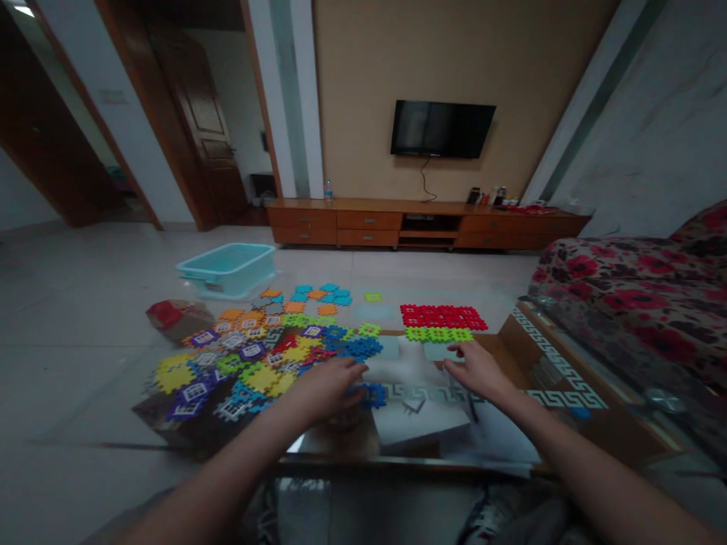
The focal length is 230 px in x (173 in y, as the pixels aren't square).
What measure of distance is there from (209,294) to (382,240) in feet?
4.796

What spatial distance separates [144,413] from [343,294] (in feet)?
2.012

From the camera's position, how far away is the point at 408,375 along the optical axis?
681mm

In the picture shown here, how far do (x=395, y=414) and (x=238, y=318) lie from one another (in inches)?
20.29

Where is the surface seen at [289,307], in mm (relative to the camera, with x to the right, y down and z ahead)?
(-211, 134, 688)

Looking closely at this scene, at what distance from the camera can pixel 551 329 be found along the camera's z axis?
73.0 cm

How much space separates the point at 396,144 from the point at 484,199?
2722 mm

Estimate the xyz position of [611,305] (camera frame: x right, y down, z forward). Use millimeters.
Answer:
(935, 163, 851)

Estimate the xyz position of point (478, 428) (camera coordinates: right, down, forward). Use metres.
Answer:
(0.321, 0.569, 0.641)

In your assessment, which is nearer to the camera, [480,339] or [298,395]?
[298,395]

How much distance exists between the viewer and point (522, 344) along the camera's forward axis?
890 mm

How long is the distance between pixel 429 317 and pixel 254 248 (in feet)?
2.088

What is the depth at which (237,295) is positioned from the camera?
0.721m

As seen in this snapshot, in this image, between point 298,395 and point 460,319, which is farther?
point 460,319

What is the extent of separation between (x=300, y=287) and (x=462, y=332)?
517 millimetres

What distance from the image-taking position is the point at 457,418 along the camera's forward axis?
0.563 metres

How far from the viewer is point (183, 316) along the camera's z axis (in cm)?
105.8

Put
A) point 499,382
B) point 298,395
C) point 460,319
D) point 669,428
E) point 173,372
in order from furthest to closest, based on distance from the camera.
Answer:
1. point 669,428
2. point 460,319
3. point 173,372
4. point 499,382
5. point 298,395

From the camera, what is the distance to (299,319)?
0.624 meters

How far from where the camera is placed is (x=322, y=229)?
191.1cm

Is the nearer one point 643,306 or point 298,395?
point 298,395

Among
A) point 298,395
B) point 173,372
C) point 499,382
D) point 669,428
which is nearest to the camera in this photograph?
point 298,395

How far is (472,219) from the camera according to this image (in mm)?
1855
